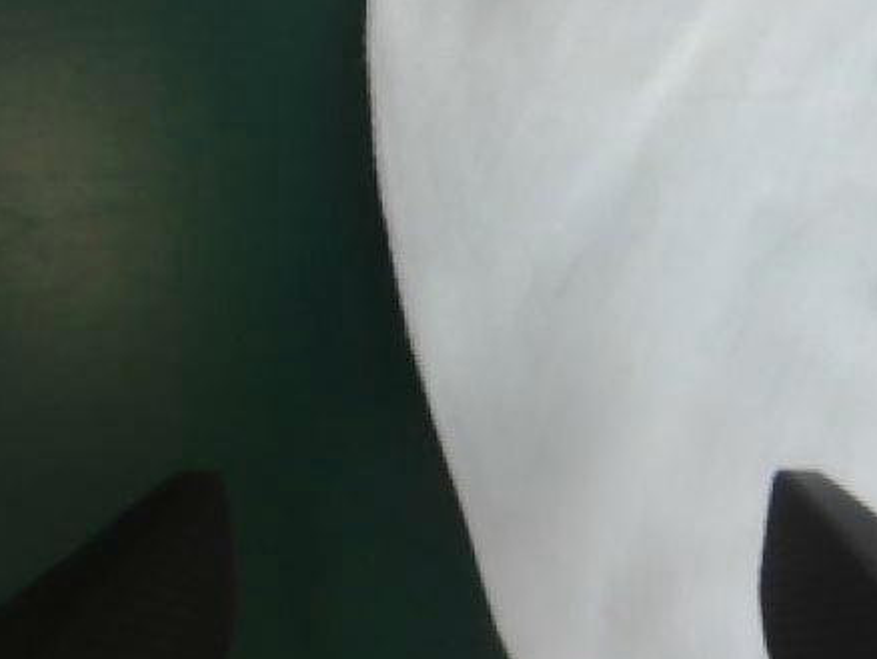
In the photo, does the white cloth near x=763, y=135 appear to the left of the hand?
A. No B. Yes
A
The white cloth - up or down from the gripper axis in the wrist image?
A. up B. down
A
Approach-axis distance from fingertips to the white cloth, please.
A. 5.4 cm B. 7.8 cm C. 3.8 cm D. 11.2 cm
A
